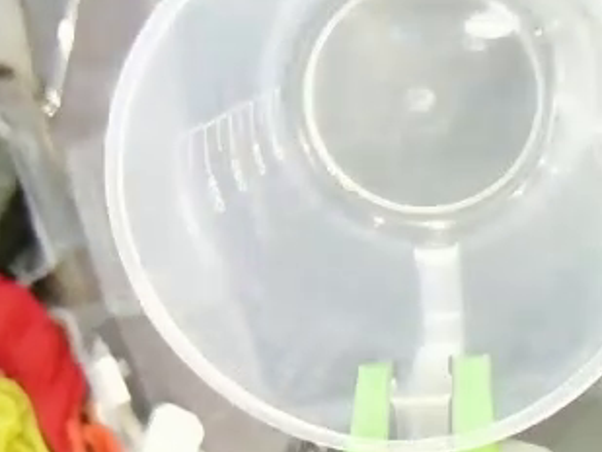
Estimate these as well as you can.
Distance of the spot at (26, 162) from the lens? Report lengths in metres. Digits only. 1.42
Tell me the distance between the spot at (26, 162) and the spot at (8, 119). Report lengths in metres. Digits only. 0.11
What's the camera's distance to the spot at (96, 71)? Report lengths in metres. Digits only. 1.47
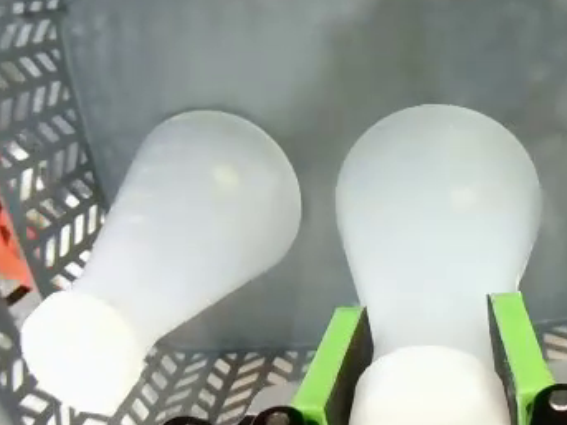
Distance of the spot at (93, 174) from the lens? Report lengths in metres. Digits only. 0.31
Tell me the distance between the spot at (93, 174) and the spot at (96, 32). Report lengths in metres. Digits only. 0.07
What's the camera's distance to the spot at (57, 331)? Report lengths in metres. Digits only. 0.17
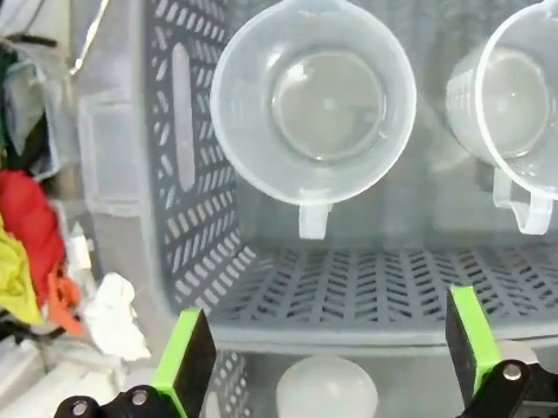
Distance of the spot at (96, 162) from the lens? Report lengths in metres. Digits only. 1.32
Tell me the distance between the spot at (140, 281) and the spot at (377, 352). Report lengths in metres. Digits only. 1.30
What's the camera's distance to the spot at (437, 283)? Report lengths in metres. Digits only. 0.25
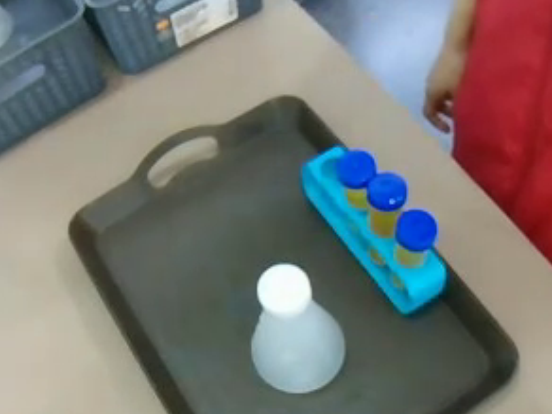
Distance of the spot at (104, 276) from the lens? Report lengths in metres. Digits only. 0.67
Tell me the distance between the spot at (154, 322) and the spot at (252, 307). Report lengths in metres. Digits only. 0.10
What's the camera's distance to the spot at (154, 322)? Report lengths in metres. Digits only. 0.65
